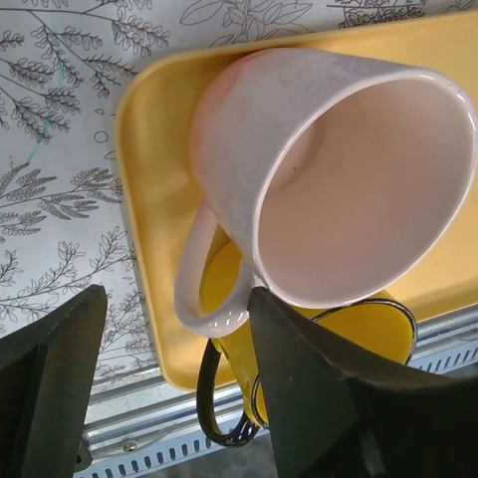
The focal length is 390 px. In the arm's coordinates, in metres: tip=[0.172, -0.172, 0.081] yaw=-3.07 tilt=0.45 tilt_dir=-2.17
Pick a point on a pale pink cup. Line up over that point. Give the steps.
Pale pink cup: pixel (335, 161)
Spot straight below the gripper: (142, 218)
Error right in the picture: about 0.089 m
Error up in the picture: about 0.033 m
Picture right, in the arm's axes = (cos(yaw), sin(yaw)) = (cos(-3.07), sin(-3.07)) = (-0.997, -0.072)
Picture up, in the arm's axes = (-sin(yaw), cos(yaw)) = (0.072, -0.997)
Move = error right * picture right + error up * picture up = 0.089 * (-0.997, -0.072) + 0.033 * (0.072, -0.997) = (-0.086, -0.039) m
Target = tip + move = (0.172, -0.172) + (-0.086, -0.039) = (0.086, -0.211) m
Distance to move = sqrt((-0.086)^2 + (-0.039)^2) = 0.094 m
Lined up to begin with (within 0.02 m)? 0.094 >= 0.02, so no
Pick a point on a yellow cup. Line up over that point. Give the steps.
Yellow cup: pixel (378, 328)
Spot straight below the gripper: (142, 218)
Error right in the picture: about 0.096 m
Error up in the picture: about -0.035 m
Picture right, in the arm's axes = (cos(yaw), sin(yaw)) = (cos(-3.07), sin(-3.07)) = (-0.997, -0.072)
Picture up, in the arm's axes = (-sin(yaw), cos(yaw)) = (0.072, -0.997)
Move = error right * picture right + error up * picture up = 0.096 * (-0.997, -0.072) + (-0.035) * (0.072, -0.997) = (-0.098, 0.028) m
Target = tip + move = (0.172, -0.172) + (-0.098, 0.028) = (0.074, -0.144) m
Distance to move = sqrt((-0.098)^2 + 0.028^2) = 0.102 m
Lined up to begin with (within 0.02 m)? 0.102 >= 0.02, so no
